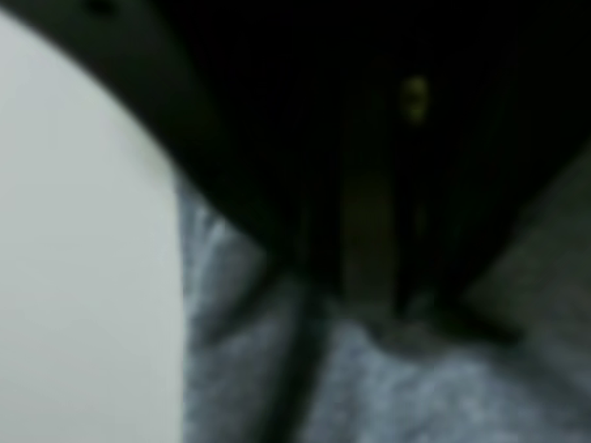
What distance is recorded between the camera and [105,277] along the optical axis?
0.14 metres

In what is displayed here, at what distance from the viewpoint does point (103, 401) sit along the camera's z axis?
143 millimetres

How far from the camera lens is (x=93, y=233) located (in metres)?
0.14

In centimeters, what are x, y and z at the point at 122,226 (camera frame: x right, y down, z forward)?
(-3.4, 0.1, 14.1)

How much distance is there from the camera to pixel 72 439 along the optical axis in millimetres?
144

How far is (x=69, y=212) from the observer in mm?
140

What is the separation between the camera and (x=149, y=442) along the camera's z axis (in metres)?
0.14

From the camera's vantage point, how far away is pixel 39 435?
14.4 centimetres

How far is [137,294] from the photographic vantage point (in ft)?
0.47

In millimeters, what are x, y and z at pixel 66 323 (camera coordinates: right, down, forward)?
(-45, 20, 142)

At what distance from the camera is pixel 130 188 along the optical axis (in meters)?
0.14

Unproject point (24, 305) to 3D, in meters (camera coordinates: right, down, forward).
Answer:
(-0.052, 0.016, 0.142)
